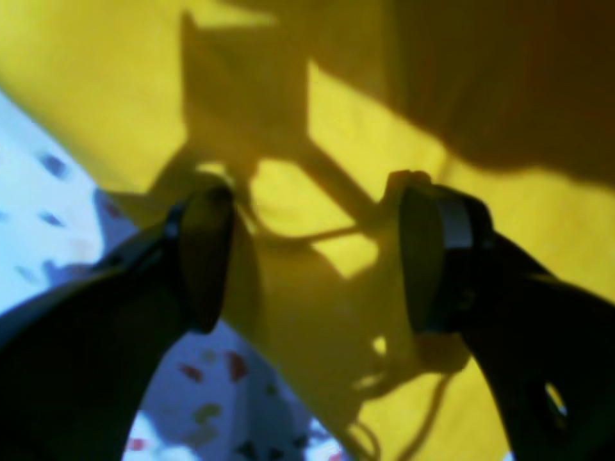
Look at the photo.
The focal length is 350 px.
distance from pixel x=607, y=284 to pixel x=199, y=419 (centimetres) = 18
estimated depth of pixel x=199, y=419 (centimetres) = 15
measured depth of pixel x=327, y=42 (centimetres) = 12
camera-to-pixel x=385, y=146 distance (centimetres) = 12
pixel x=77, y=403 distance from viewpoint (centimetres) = 6
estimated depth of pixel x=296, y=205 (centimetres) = 13
